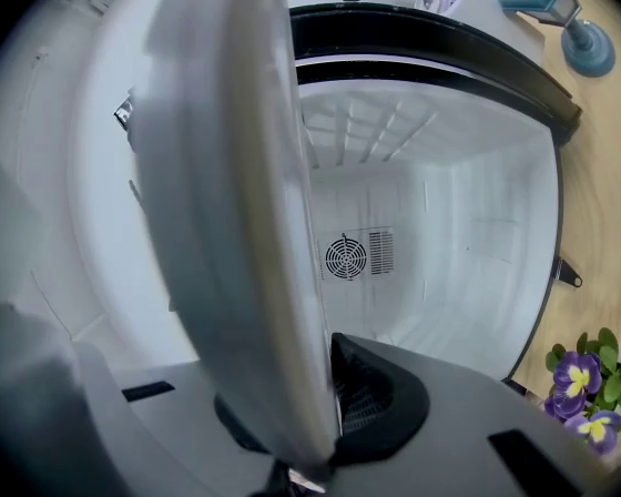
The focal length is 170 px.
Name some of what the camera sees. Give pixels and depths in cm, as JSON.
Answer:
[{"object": "shelf", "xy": [385, 133], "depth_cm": 16.8}]

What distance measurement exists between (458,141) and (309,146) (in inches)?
8.33

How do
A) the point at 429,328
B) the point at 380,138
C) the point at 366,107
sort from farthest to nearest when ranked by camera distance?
the point at 429,328, the point at 380,138, the point at 366,107

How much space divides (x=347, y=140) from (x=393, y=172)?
0.162 m

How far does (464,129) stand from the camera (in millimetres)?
130

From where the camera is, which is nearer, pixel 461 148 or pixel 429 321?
pixel 461 148

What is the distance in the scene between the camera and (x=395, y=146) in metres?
0.208

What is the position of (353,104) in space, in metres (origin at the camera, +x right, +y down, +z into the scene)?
(0.033, -0.123, 0.116)

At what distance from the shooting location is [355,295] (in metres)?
0.356

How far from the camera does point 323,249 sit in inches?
13.23

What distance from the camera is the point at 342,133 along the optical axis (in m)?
0.168

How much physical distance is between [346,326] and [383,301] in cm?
10.8

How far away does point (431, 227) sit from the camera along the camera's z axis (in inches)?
12.17

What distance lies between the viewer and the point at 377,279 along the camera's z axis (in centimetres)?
34.5

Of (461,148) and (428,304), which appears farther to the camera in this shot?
(428,304)

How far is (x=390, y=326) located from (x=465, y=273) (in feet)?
0.731

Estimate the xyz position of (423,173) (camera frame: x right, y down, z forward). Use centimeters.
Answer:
(22.7, -15.8, 28.6)

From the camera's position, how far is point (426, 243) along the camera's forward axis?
319mm
